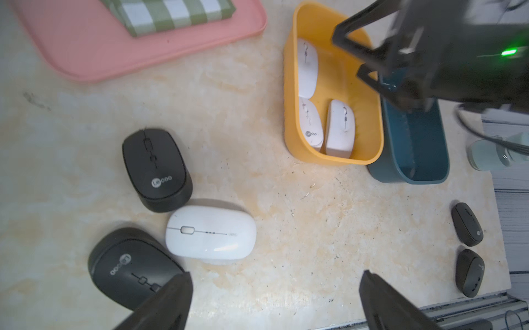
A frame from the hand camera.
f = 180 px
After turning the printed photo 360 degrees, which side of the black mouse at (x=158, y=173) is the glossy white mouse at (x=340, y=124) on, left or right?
right
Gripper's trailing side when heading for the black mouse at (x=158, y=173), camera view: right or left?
right
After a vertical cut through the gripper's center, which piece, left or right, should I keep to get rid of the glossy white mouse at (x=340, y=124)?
left
